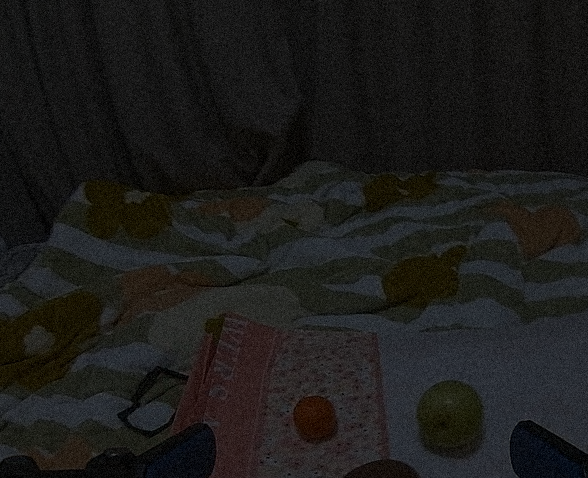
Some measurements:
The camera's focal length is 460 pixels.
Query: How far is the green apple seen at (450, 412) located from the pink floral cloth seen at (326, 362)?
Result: 16.0 cm.
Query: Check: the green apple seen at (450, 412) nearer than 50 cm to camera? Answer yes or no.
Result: Yes.
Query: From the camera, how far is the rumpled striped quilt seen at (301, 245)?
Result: 101.3 cm.
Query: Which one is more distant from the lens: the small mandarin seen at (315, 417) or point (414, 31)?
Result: Point (414, 31).
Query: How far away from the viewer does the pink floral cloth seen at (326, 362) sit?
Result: 44.7 cm.
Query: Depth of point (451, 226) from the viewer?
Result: 102.8 cm.
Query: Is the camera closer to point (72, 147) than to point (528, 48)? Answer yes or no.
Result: No.
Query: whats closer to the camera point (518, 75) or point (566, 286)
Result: Point (566, 286).
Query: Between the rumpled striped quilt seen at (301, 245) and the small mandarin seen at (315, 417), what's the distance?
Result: 67.1 cm.
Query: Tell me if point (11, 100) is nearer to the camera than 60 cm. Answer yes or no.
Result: No.
